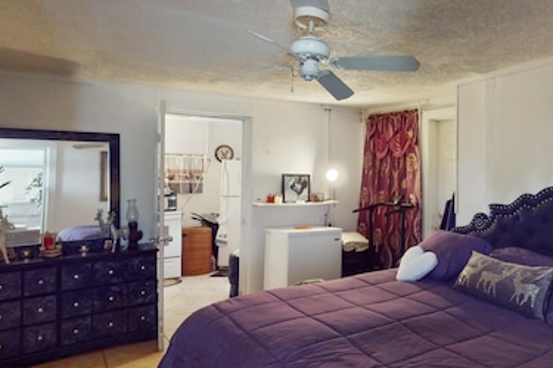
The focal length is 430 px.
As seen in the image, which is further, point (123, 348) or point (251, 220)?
point (251, 220)

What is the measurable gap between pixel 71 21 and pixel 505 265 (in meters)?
2.86

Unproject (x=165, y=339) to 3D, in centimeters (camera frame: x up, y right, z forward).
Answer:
(-137, -95, 396)

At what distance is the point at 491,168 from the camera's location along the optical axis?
3.25 m

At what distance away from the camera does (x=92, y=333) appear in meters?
3.69

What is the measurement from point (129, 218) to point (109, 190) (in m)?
0.34

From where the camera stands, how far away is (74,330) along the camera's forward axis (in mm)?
3629

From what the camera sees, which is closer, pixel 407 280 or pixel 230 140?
pixel 407 280

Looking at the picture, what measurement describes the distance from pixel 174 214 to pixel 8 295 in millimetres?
2641

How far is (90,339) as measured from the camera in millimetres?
3687

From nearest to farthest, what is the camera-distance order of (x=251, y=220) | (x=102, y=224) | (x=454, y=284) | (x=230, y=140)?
(x=454, y=284) < (x=102, y=224) < (x=251, y=220) < (x=230, y=140)

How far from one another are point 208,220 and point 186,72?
3346 mm

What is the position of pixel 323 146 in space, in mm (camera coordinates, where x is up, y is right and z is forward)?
(470, 603, 5237)

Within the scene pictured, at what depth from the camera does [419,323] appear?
2.14 metres

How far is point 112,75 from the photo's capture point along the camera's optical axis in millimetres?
3798

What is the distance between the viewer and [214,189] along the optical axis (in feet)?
22.5

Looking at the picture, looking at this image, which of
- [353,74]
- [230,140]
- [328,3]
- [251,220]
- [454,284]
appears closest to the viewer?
[328,3]

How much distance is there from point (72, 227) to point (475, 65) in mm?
3603

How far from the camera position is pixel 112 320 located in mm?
3754

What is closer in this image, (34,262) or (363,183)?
(34,262)

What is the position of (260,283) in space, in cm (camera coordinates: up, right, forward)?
(-112, -16, 491)

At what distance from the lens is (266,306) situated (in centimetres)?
237

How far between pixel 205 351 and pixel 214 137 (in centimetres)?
496
